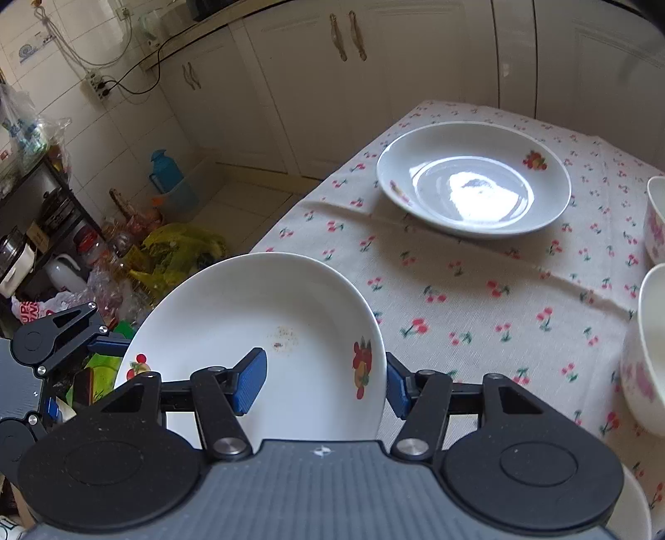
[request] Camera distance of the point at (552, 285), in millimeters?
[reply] 179 millimeters
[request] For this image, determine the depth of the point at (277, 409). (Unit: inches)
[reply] 5.9 inches
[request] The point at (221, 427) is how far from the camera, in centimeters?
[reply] 6.4 centimeters
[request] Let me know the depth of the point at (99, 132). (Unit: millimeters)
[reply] 1121 millimeters
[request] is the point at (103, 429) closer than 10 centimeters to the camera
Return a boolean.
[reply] true
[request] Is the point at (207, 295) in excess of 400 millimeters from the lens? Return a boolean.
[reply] false
